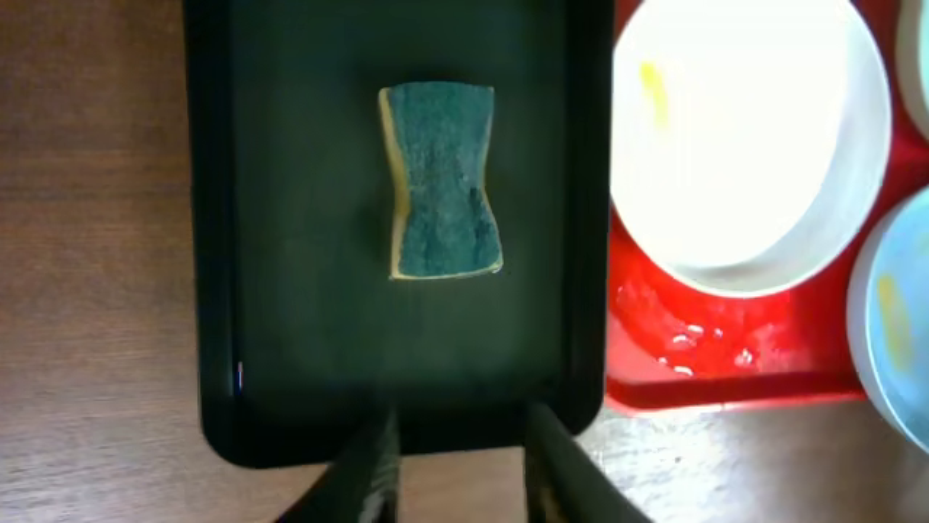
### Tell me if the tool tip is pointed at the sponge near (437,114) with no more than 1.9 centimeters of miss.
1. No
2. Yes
1

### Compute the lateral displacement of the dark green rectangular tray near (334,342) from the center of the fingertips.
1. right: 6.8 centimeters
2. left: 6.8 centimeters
2

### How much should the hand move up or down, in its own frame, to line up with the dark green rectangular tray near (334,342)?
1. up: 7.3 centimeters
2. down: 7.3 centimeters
2

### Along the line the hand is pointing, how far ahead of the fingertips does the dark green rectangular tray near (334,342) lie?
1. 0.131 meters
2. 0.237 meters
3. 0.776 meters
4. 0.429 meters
1

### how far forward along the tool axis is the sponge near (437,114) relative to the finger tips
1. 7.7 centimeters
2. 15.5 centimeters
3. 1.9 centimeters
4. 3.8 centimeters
2

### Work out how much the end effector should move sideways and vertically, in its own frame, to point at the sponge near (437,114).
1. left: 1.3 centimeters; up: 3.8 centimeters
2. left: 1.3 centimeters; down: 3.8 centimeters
1

